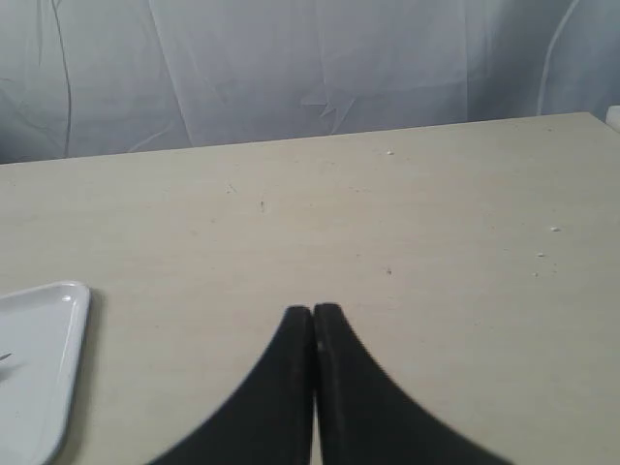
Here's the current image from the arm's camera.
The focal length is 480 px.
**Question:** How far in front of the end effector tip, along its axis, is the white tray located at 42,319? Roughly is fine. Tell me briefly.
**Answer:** Estimated 26 cm.

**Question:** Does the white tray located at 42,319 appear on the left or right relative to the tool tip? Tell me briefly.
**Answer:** My answer: left.

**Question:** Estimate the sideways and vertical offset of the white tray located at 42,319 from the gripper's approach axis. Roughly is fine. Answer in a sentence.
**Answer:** You'd move 23 cm to the left and 16 cm down.

